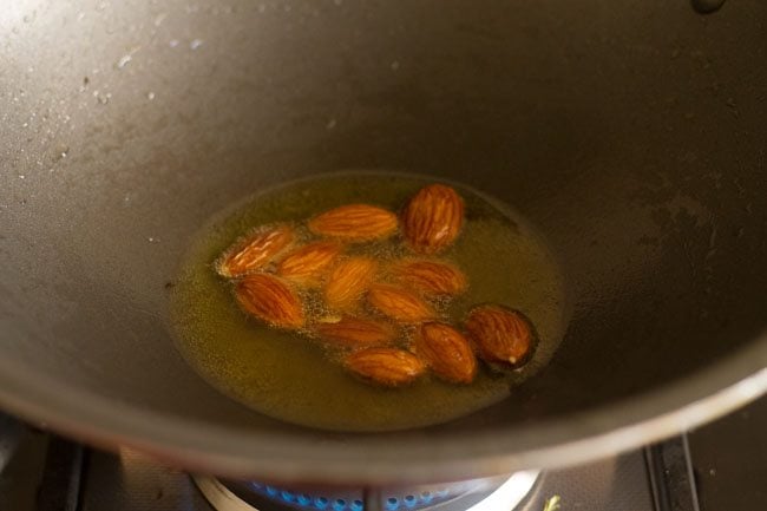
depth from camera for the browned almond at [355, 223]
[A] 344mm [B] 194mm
[A] 344mm
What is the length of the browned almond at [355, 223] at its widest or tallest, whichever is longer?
22mm
